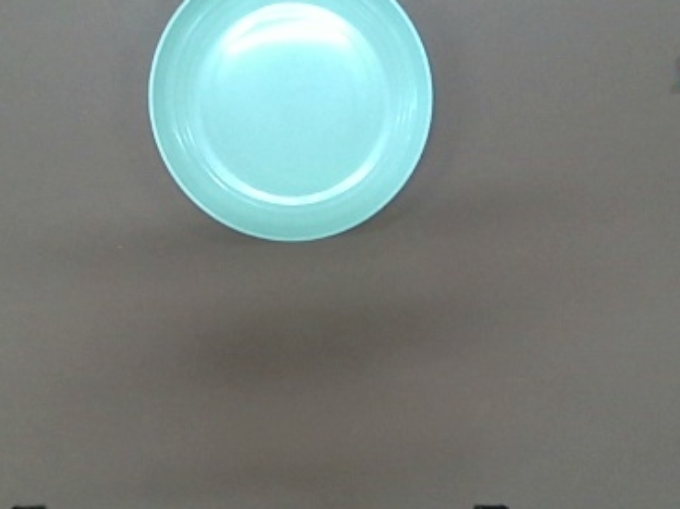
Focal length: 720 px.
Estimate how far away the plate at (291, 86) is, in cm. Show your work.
True size: about 19.6 cm
Edges: (149, 97), (430, 97)
Size in pixels = 430 - 149 = 281 px
Distance = focal length * true size / size in pixels = 720 * 19.6 / 281 = 50.2 cm
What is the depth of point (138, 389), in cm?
57.5
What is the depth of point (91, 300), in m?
0.557
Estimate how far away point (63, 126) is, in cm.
52.6
